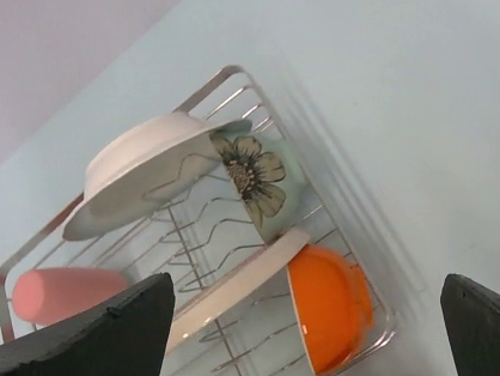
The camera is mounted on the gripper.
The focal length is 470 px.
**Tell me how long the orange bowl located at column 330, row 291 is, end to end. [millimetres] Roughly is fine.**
92 millimetres.

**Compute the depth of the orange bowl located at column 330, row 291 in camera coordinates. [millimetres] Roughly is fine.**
356 millimetres.

